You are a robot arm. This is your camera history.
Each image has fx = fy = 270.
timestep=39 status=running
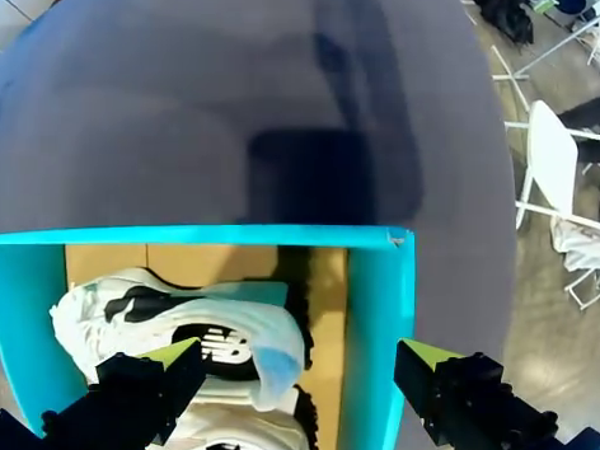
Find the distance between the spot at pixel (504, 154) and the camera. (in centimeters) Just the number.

27.5

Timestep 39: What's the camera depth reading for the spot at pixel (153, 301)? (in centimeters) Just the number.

19.0

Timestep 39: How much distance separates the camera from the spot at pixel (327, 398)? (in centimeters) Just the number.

25.0

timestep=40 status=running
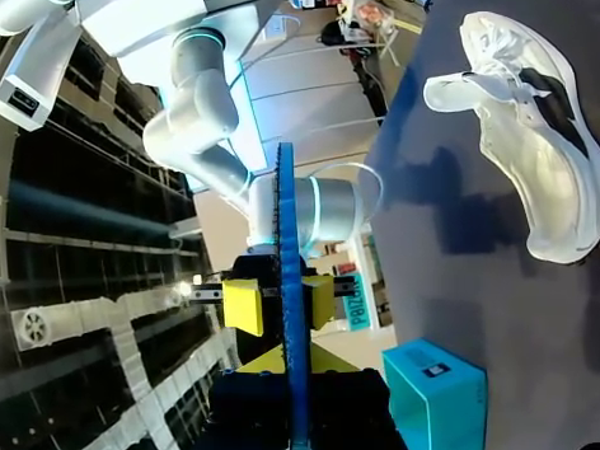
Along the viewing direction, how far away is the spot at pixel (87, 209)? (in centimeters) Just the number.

359.1

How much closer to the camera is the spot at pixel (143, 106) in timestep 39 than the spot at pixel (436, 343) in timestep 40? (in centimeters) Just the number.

35.1

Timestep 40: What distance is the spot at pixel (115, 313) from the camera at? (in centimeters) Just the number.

363.5

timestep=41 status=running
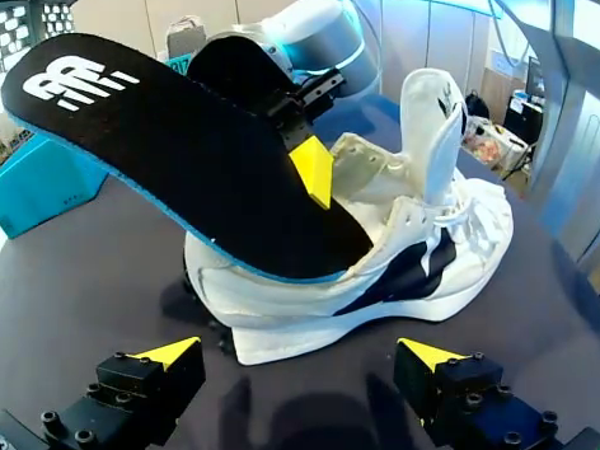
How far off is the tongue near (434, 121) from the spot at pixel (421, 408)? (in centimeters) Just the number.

15.1

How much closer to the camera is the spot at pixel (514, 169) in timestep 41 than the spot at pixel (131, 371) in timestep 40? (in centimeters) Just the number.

192.9

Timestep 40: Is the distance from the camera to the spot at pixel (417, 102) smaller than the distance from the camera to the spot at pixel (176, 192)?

yes

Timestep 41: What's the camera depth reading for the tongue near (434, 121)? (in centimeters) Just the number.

14.0

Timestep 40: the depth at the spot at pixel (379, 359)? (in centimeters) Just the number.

243.4

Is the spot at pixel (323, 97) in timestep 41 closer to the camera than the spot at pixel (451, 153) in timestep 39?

yes

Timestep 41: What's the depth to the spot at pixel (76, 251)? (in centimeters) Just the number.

27.9

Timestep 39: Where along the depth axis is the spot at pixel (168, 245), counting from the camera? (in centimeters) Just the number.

25.5

